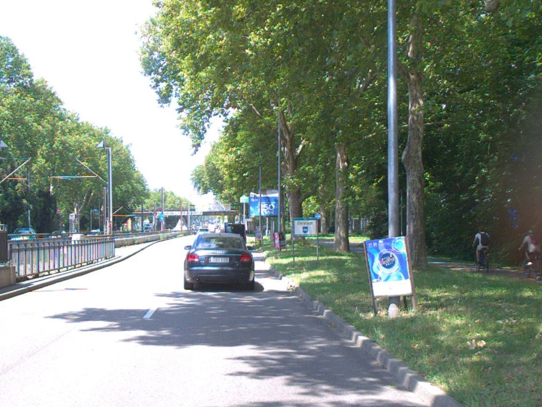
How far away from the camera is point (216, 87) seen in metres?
48.9

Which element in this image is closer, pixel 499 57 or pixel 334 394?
pixel 334 394

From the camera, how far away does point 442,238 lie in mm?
56615

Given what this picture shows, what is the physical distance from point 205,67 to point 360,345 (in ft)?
99.9

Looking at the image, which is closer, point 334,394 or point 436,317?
point 334,394

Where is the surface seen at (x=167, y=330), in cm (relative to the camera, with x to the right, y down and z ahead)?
(-153, 177, 1112)

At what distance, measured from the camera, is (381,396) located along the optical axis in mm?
7014

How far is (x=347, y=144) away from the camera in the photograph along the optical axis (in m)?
31.7

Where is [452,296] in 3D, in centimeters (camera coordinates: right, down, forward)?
(321, 157, 1370)

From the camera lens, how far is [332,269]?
77.0ft

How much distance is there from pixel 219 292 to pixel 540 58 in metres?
19.7

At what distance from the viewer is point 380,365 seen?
859cm

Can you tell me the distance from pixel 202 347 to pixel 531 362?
4.08 m

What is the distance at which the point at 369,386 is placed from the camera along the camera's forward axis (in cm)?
740

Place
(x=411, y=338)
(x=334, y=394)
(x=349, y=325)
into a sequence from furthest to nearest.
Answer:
(x=349, y=325) > (x=411, y=338) > (x=334, y=394)

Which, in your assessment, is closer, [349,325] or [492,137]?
[349,325]

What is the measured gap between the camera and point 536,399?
600 centimetres

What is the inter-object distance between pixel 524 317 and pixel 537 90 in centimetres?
2719

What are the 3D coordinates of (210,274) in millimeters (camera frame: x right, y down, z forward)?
(-1481, 1634, 18464)

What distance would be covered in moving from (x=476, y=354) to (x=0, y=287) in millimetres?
11858

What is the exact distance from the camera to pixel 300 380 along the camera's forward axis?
302 inches

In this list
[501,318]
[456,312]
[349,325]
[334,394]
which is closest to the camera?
[334,394]

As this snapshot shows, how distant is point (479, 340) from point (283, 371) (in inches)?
89.0
